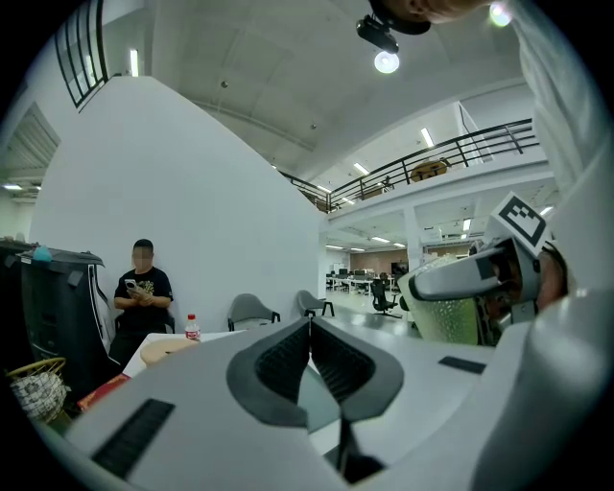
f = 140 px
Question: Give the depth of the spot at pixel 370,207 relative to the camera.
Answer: ~3.42 m

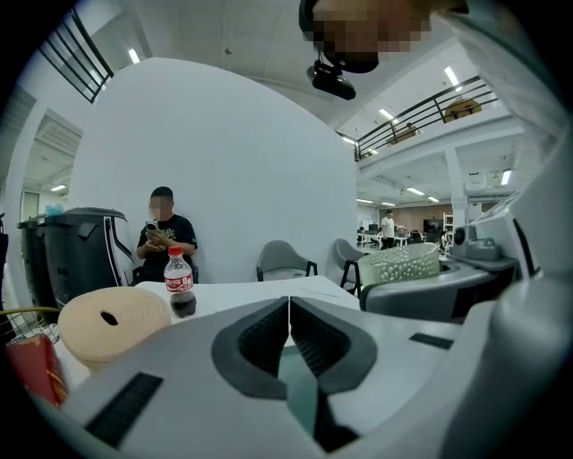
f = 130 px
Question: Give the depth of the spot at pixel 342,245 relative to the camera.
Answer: ~1.49 m

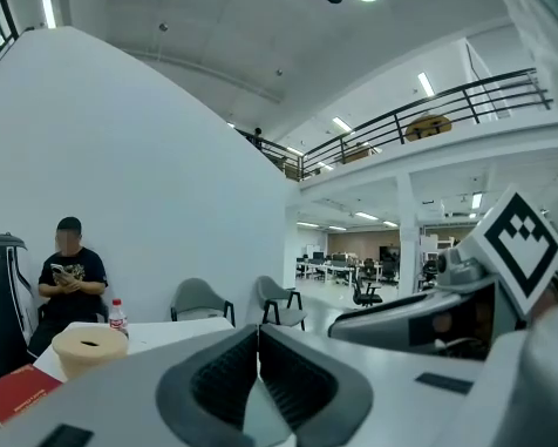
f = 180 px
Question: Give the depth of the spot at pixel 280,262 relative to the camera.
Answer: ~2.05 m

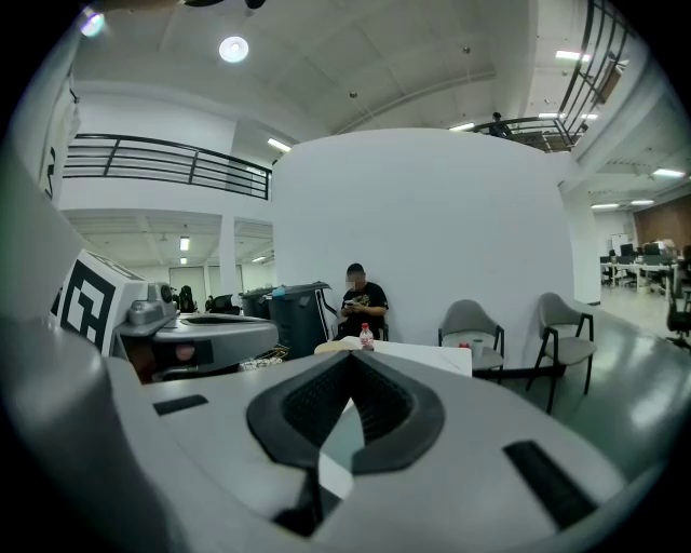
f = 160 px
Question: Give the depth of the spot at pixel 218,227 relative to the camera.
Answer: ~2.59 m

